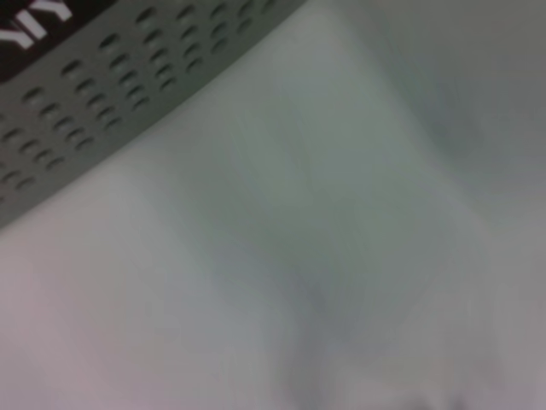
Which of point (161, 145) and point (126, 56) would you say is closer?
point (126, 56)

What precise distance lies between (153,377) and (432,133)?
14.0 cm

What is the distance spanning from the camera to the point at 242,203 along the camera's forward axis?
0.645ft

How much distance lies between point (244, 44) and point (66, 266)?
0.102m

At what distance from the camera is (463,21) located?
211 mm

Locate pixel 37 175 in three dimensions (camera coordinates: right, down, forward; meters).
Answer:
(-0.068, -0.010, 0.156)

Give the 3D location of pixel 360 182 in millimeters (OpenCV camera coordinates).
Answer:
(36, -10, 201)

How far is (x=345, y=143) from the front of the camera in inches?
7.96

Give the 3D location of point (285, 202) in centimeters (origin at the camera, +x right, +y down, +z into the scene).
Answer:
(0.7, -0.2, 19.8)

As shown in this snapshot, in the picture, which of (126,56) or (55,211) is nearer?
(126,56)

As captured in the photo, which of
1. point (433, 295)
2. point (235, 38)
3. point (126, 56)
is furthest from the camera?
point (433, 295)

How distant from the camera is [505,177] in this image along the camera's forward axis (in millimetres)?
206

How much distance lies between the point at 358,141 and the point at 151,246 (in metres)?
0.089

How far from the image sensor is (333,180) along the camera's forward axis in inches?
7.88

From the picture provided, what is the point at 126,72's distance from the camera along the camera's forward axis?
0.135 meters

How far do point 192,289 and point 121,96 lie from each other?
7.8 centimetres

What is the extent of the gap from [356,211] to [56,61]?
123 millimetres

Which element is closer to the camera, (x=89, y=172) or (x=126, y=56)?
(x=126, y=56)

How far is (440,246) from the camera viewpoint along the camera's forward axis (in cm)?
20.1

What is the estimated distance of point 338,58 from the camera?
0.206 m

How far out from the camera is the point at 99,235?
7.53 inches

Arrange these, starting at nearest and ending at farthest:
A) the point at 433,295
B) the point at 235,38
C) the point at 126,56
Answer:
the point at 126,56 → the point at 235,38 → the point at 433,295

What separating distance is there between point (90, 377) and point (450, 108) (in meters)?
0.169
